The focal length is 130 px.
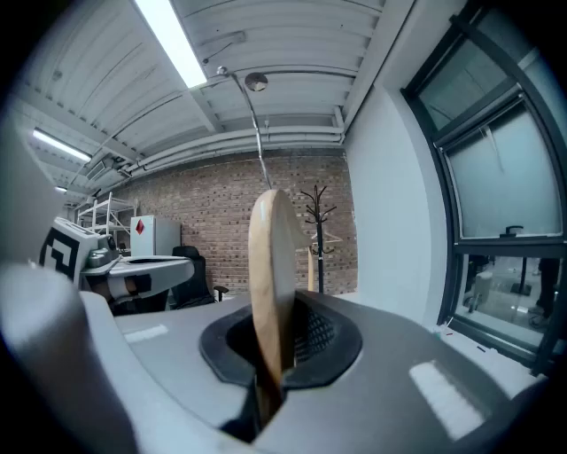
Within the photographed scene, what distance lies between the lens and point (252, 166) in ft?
5.954

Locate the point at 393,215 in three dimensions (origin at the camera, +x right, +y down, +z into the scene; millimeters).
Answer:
(958, -82, 1007)

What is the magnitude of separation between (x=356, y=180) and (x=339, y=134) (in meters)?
0.654

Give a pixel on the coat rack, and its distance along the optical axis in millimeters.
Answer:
[317,231], 1333 millimeters

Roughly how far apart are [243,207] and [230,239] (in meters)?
0.483

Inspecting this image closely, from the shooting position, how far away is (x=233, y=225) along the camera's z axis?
69.60 inches

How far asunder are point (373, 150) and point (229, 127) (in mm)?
1965

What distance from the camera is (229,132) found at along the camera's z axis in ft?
4.581

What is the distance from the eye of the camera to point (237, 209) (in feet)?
5.838

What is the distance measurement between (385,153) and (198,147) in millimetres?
2303

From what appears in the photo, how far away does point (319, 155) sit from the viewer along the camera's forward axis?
1809mm

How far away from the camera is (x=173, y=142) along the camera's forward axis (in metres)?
1.623

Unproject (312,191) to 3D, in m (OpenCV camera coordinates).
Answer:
(0.355, -0.451, 1.776)

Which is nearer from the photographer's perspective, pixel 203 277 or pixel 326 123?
pixel 203 277

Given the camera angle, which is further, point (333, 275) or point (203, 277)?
point (333, 275)

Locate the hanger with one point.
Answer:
(270, 275)

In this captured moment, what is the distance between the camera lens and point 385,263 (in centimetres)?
111.9

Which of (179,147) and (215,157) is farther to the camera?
(215,157)

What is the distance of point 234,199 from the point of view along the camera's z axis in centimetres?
178.8
